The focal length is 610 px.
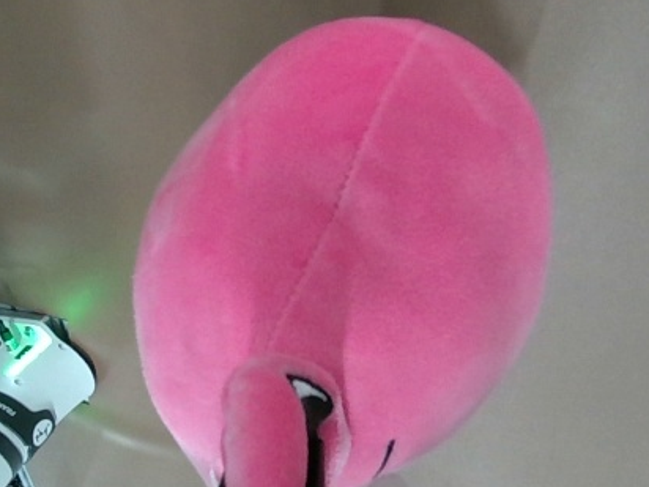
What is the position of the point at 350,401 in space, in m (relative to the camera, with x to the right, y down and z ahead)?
(0.007, 0.041, 0.158)

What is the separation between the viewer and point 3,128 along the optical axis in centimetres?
67.8

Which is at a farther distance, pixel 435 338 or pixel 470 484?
pixel 470 484

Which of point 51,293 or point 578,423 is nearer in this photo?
point 578,423

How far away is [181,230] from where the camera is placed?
0.590 feet

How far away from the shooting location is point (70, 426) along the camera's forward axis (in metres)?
1.033

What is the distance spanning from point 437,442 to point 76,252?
66.8 cm

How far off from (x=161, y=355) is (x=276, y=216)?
0.051m

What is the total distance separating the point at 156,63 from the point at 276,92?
42.6 cm

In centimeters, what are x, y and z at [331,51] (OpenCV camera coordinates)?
(0.2, -6.2, 20.0)

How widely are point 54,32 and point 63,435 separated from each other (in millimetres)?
753

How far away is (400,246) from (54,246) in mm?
700

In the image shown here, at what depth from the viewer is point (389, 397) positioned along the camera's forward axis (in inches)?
6.61

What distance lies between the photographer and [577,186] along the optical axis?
530 mm

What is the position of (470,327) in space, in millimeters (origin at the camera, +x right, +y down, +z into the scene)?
(43, 25, 180)

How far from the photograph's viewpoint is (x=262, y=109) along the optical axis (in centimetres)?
19.2

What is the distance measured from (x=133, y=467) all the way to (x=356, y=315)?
3.396ft

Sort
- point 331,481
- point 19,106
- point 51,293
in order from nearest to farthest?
1. point 331,481
2. point 19,106
3. point 51,293

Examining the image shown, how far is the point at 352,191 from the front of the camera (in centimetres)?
17.4

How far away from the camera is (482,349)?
0.184 metres

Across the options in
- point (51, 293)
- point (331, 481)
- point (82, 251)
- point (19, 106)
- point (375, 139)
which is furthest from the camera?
point (51, 293)

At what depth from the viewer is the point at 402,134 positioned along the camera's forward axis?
0.183m

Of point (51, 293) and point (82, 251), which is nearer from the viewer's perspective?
point (82, 251)
